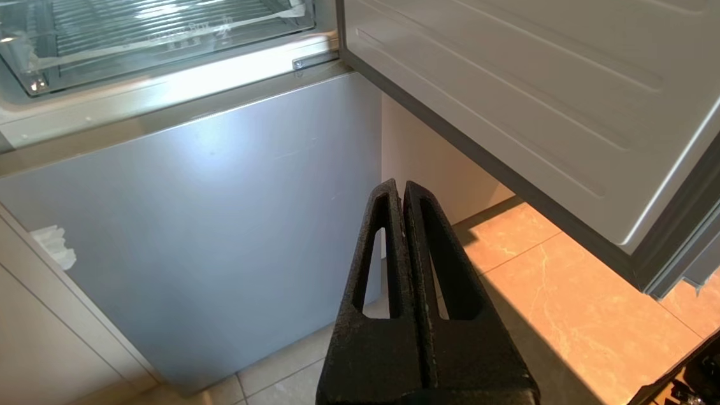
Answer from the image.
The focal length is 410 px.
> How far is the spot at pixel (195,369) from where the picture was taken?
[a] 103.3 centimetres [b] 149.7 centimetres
a
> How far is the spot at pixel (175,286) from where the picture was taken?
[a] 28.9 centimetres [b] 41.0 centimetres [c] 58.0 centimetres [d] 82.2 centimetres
d
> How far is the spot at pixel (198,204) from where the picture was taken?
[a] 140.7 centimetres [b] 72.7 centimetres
b
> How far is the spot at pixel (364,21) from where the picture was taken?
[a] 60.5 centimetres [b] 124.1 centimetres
a
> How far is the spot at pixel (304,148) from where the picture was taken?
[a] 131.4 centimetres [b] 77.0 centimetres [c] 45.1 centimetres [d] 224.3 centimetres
b
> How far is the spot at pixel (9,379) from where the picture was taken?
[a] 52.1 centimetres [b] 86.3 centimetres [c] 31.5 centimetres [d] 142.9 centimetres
b
